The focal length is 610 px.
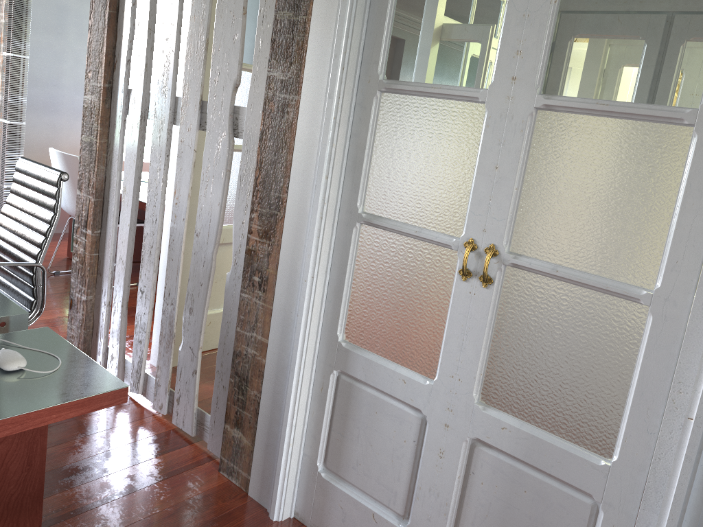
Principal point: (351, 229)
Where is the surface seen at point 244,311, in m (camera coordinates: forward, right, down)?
(2.22, -0.39, 0.30)

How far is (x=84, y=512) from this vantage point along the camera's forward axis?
2.03m

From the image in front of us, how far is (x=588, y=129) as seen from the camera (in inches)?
57.8

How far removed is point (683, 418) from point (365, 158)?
1.09 metres

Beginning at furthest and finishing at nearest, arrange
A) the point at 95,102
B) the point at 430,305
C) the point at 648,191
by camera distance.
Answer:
the point at 95,102, the point at 430,305, the point at 648,191

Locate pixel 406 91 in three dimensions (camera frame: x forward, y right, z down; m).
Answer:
(1.79, 0.16, -0.41)

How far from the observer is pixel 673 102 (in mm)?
1348

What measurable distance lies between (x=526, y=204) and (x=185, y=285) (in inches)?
81.7

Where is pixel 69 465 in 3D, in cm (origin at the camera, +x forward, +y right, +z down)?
(226, -105, 88)

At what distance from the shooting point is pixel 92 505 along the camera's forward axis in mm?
2068

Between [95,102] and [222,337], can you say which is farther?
[95,102]

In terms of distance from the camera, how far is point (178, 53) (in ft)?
8.24

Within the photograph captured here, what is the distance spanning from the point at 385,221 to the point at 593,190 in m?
0.62

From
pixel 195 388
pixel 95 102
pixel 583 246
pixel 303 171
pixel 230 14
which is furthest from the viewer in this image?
pixel 95 102

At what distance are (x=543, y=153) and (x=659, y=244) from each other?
351 millimetres

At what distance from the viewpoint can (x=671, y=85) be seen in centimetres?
135

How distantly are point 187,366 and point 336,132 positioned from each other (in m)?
1.26

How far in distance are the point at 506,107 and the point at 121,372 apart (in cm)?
224

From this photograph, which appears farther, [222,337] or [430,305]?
[222,337]

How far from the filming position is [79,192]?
2981 mm

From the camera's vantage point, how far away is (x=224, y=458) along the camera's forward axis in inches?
91.8

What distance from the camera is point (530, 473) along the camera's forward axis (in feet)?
5.23

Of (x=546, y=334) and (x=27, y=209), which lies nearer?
(x=546, y=334)
